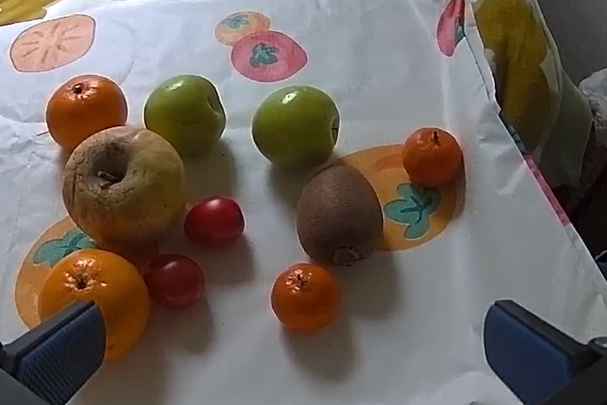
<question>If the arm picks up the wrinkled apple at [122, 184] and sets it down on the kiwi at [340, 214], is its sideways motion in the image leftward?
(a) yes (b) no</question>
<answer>b</answer>
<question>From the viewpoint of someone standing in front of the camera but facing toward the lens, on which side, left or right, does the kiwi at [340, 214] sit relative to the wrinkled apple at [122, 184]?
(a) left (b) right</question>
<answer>a</answer>
